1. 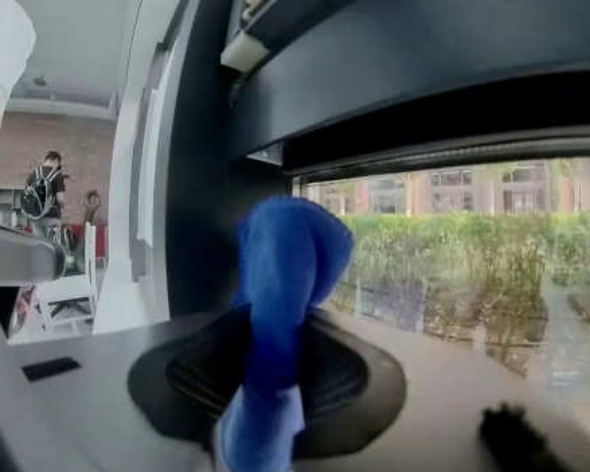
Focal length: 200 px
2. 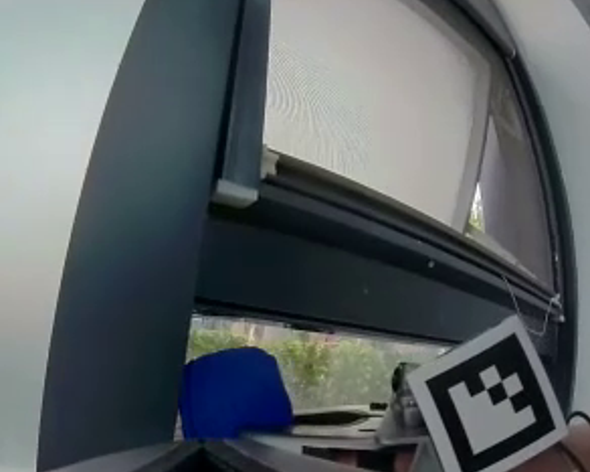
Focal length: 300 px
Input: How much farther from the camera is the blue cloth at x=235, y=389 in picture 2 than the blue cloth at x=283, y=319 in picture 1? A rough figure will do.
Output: 4 in
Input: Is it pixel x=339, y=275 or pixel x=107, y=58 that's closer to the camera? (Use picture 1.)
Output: Pixel x=339, y=275
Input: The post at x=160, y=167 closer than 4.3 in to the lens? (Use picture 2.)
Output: No
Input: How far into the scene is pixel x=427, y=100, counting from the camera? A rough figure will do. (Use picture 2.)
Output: 33 in
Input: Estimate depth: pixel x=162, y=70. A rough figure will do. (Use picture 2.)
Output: 8 in
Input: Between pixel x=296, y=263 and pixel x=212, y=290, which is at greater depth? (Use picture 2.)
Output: Pixel x=296, y=263
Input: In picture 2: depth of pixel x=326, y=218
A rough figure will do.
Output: 11 in
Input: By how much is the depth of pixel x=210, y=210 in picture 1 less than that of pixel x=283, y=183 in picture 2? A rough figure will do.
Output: 5 in
